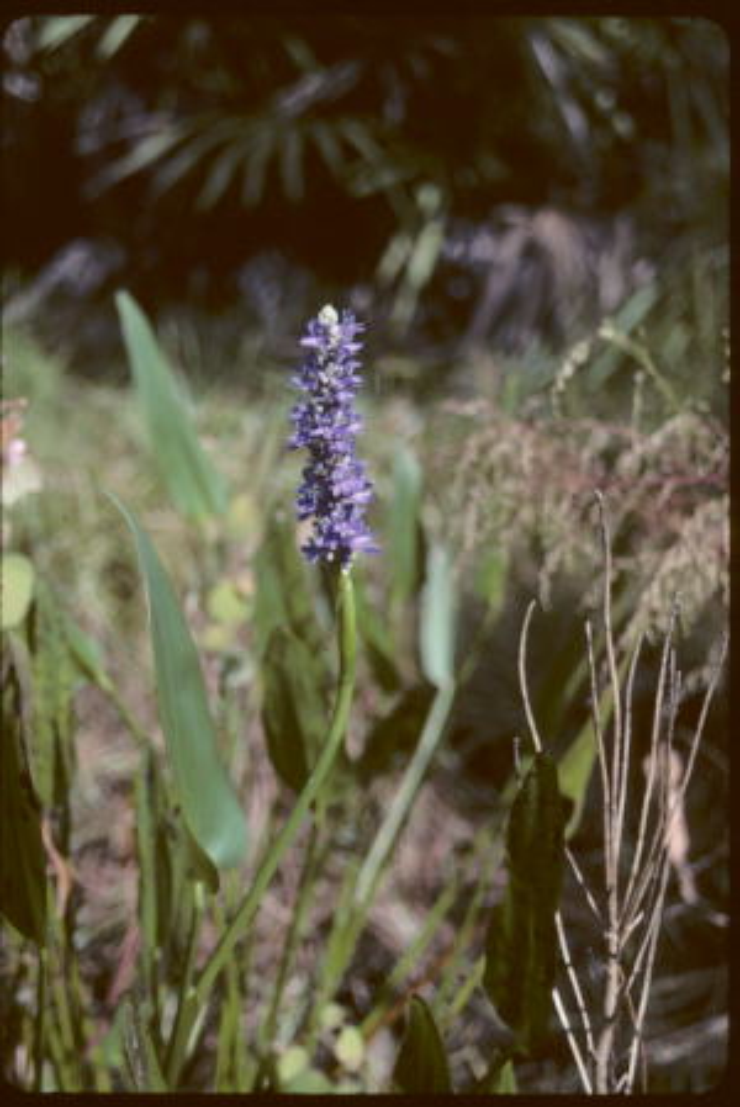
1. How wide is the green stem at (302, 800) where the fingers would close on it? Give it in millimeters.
Just about 6 millimeters.
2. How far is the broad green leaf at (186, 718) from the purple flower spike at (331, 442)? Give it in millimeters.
Close to 137 millimeters.
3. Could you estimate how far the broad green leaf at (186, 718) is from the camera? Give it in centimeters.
I'd say 72.5 centimeters.
